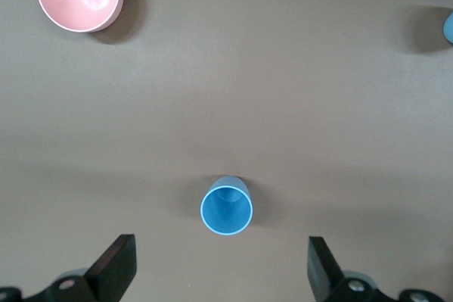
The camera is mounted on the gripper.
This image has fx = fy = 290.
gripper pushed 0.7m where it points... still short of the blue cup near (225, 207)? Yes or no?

No

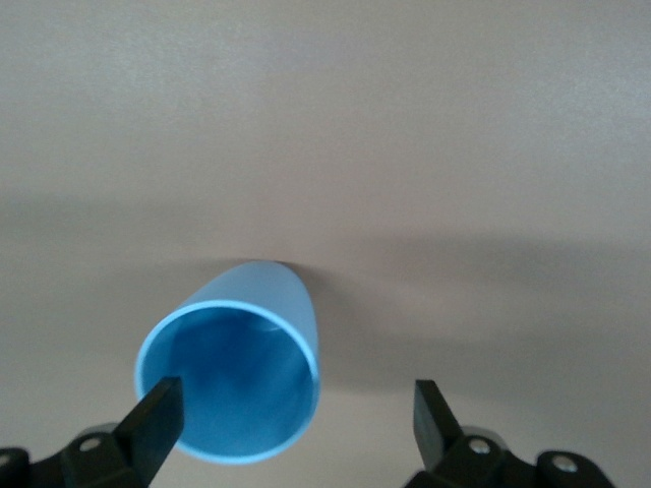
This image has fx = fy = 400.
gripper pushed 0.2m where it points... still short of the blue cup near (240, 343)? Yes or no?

No

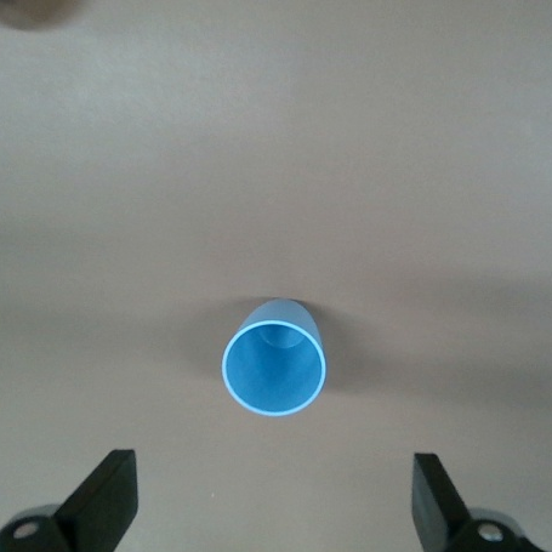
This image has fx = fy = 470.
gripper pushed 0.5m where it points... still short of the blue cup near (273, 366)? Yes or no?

No

